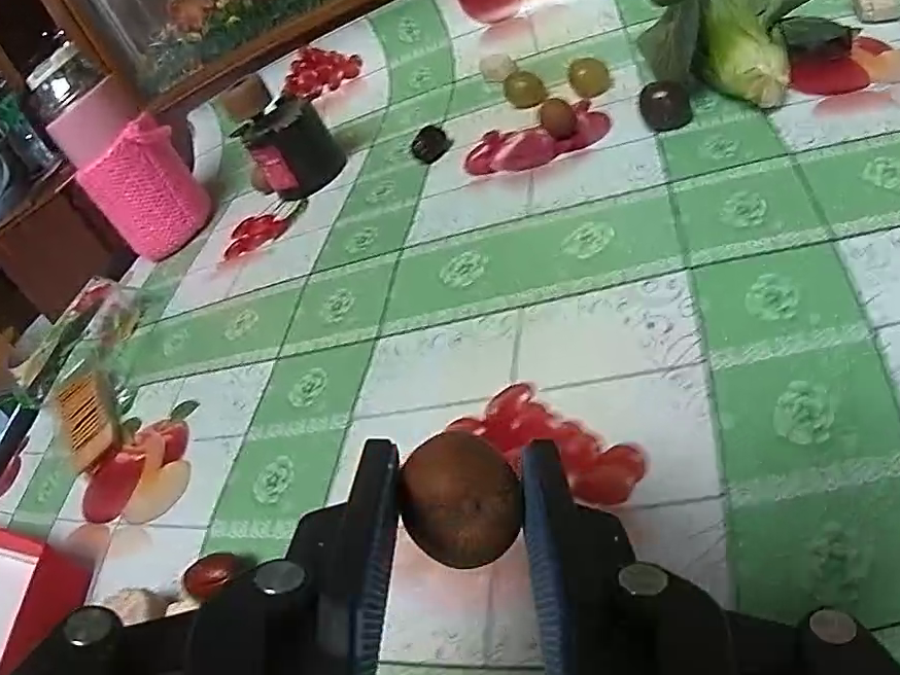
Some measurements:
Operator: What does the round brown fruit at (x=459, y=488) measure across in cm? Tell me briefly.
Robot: The round brown fruit at (x=459, y=488): about 2.5 centimeters.
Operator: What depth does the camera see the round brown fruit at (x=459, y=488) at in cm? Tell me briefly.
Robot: Around 11.0 centimeters.
